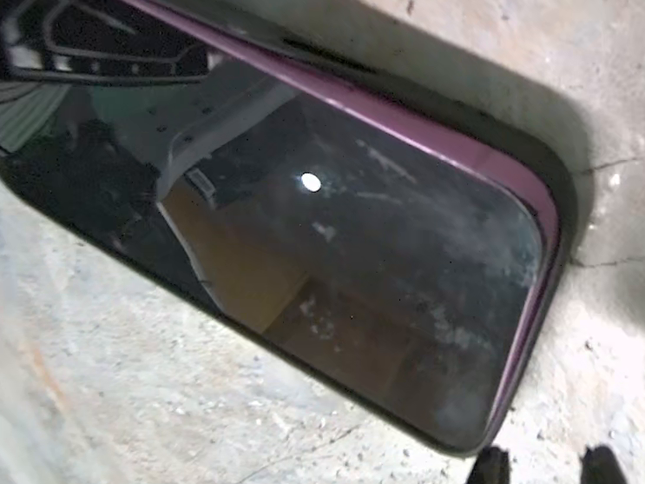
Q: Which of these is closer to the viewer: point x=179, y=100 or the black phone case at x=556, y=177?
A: the black phone case at x=556, y=177
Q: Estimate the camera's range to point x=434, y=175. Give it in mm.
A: 105 millimeters
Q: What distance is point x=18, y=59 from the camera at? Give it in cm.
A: 16.4 centimeters
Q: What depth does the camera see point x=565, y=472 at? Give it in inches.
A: 5.2 inches
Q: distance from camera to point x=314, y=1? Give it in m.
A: 0.118 meters
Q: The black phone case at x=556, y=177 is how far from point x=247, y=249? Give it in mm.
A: 75 millimeters
